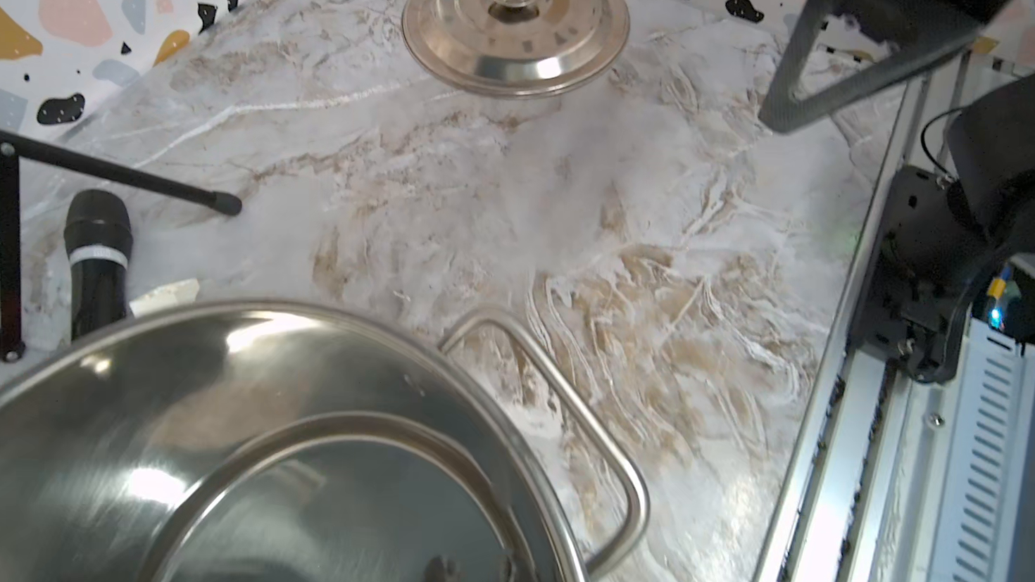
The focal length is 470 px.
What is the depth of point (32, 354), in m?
0.374
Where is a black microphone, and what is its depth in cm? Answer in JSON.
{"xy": [97, 235], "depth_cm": 37.9}
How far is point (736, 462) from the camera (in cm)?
33.2
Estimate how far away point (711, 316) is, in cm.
38.3
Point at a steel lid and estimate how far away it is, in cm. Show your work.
Pixel: (515, 18)
Edge pixels: (403, 22), (628, 22)
Span in the image = 628 − 403 = 225 px
True span ≈ 26.3 cm
Depth = focal length × true span ÷ span in the image = 470 × 26.3 ÷ 225 = 54.9 cm
